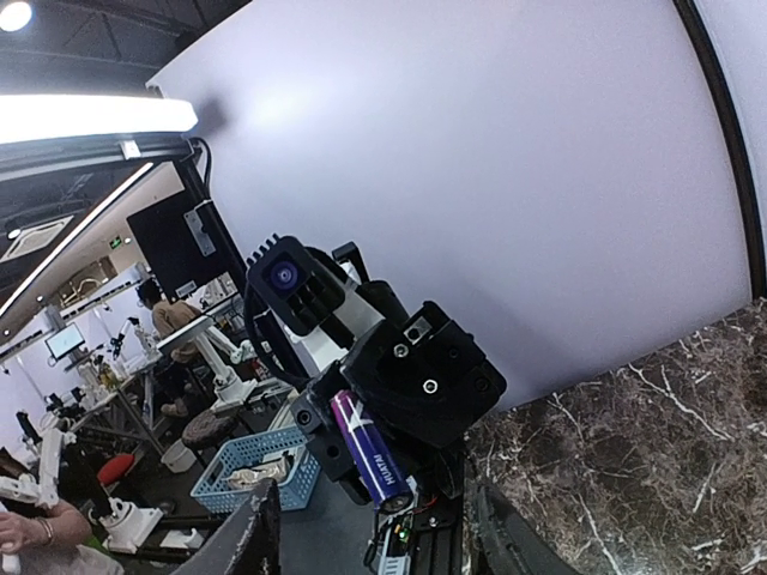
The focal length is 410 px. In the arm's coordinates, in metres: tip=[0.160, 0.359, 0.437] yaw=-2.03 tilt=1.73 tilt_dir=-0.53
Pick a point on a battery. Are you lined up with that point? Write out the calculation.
Battery: pixel (369, 451)
Spot straight below the gripper: (376, 500)
Offset right in the image ≈ 0.000 m
Offset up in the image ≈ 0.016 m
Image right, in the arm's axes = (cos(yaw), sin(yaw)) = (cos(-2.03), sin(-2.03)) = (-0.443, -0.896)
Image up, in the arm's axes = (-sin(yaw), cos(yaw)) = (0.896, -0.443)
Move = offset right · image right + offset up · image up = 0.000 · (-0.443, -0.896) + 0.016 · (0.896, -0.443) = (0.014, -0.007) m
New position = tip + move = (0.160, 0.359) + (0.014, -0.007) = (0.174, 0.352) m
Distance to move = √(0.014² + (-0.007)²) = 0.016 m
Lined up (within 0.02 m)? 0.016 < 0.02, so yes
